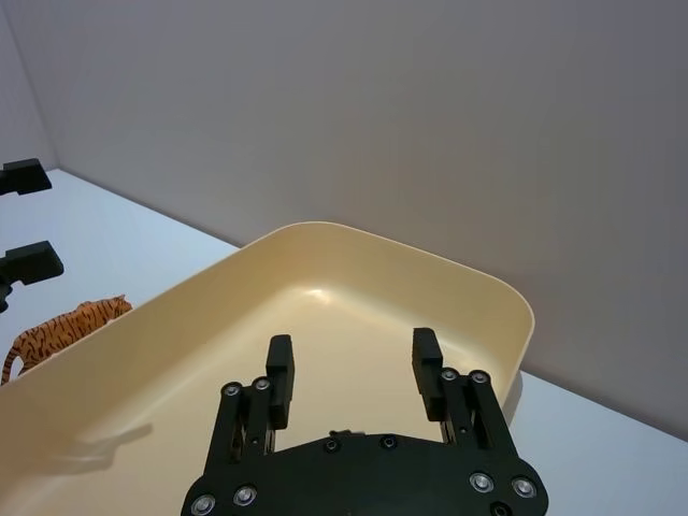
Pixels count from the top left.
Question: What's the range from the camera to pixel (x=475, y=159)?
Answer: Pixel (x=475, y=159) has a depth from the camera of 12.8 in.

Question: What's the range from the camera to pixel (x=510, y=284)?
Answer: Pixel (x=510, y=284) has a depth from the camera of 14.0 in.

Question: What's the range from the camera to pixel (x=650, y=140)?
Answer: Pixel (x=650, y=140) has a depth from the camera of 10.3 in.

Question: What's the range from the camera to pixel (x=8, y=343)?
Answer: Pixel (x=8, y=343) has a depth from the camera of 15.6 in.

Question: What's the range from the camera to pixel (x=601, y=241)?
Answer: Pixel (x=601, y=241) has a depth from the camera of 11.9 in.

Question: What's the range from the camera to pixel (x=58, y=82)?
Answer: Pixel (x=58, y=82) has a depth from the camera of 23.6 in.

